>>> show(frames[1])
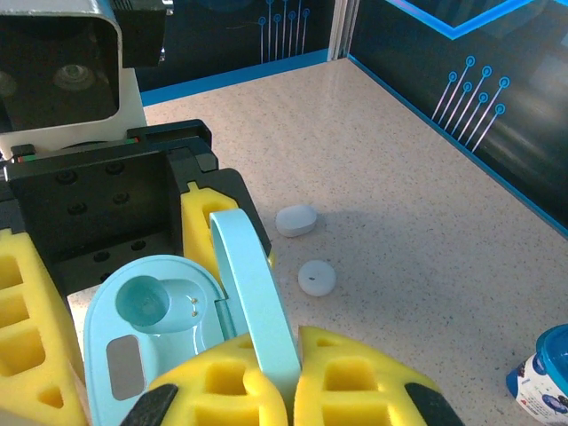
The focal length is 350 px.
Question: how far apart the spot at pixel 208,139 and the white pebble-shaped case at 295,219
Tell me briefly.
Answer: Estimated: 341 mm.

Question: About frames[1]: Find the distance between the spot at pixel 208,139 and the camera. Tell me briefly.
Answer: Looks like 160 mm.

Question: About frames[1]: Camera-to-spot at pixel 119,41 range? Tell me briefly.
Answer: Approximately 93 mm.

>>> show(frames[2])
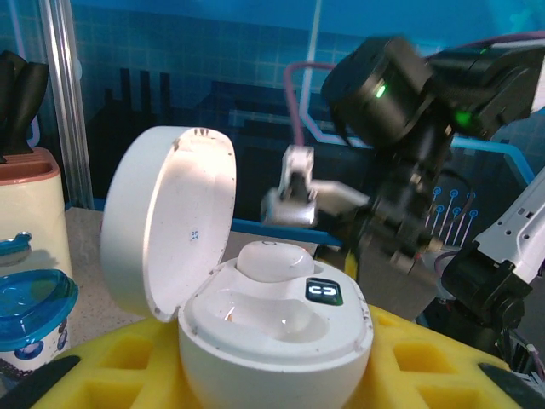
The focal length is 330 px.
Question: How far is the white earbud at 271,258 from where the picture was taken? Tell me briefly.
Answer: 85 mm.

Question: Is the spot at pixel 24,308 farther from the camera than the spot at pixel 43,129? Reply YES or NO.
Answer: NO

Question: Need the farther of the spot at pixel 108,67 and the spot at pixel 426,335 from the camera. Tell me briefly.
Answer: The spot at pixel 108,67 is further away.

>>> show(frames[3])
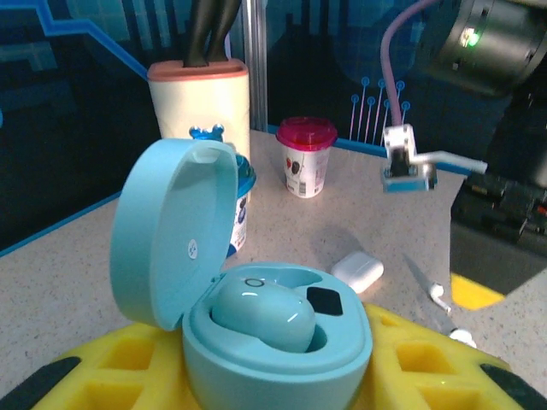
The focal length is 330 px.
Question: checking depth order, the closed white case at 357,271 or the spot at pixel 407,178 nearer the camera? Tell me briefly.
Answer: It's the spot at pixel 407,178.

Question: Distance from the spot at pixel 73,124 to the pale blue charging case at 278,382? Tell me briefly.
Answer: Just about 568 mm.

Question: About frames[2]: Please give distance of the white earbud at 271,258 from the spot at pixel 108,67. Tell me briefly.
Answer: That's roughly 748 mm.

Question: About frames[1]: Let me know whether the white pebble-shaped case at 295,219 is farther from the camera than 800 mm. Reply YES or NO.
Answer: NO

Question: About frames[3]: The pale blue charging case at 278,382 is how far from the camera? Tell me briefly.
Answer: Its depth is about 51 mm.

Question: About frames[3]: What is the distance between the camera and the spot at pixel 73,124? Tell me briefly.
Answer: Roughly 504 mm.

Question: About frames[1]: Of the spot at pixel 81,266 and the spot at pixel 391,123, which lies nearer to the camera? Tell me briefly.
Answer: Looks like the spot at pixel 81,266.

